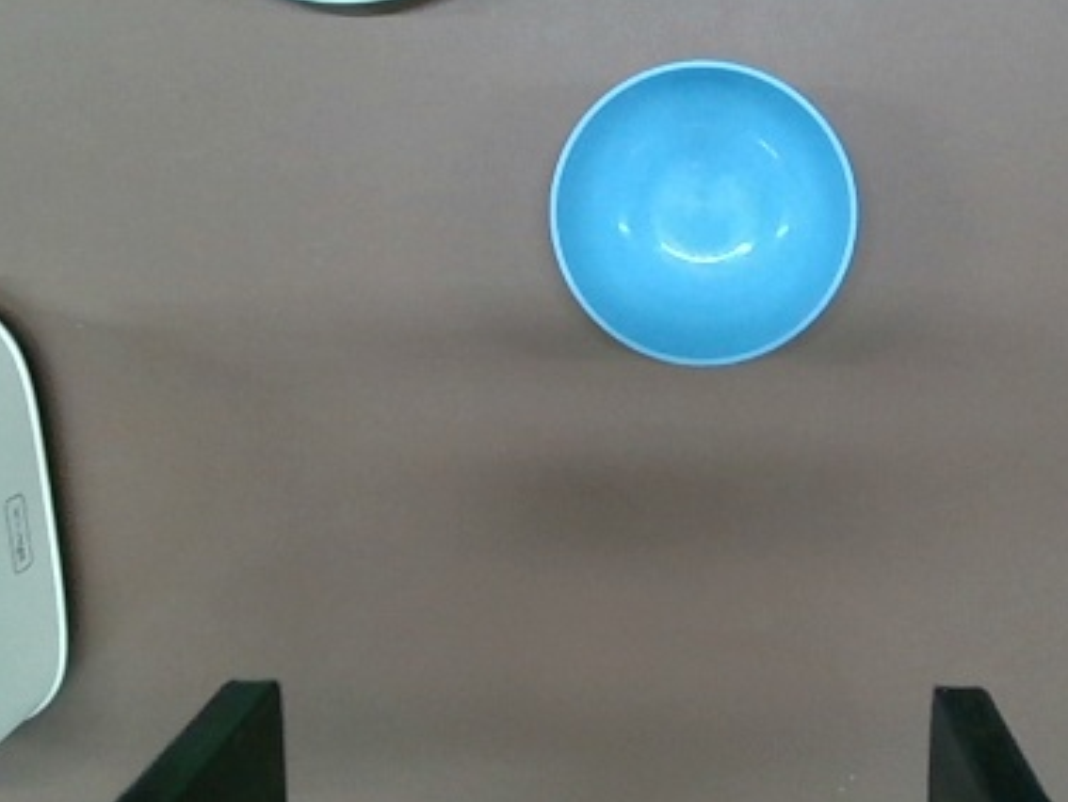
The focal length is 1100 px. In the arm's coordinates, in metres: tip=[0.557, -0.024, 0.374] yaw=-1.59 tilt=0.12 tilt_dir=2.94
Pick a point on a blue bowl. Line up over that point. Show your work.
Blue bowl: pixel (702, 216)
Going straight down, the gripper lands at: (675, 269)
Error right in the picture ≈ 0.014 m
Error up in the picture ≈ 0.025 m
Picture right, in the arm's axes = (cos(yaw), sin(yaw)) = (cos(-1.59), sin(-1.59)) = (-0.019, -1.000)
Picture up, in the arm's axes = (-sin(yaw), cos(yaw)) = (1.000, -0.019)
Move = error right · picture right + error up · picture up = 0.014 · (-0.019, -1.000) + 0.025 · (1.000, -0.019) = (0.025, -0.014) m
Goal = tip + move = (0.557, -0.024) + (0.025, -0.014) = (0.582, -0.038) m
Length of the move = √(0.025² + (-0.014)²) = 0.029 m
Already lined up (within 0.02 m)? 0.029 ≥ 0.02, so no
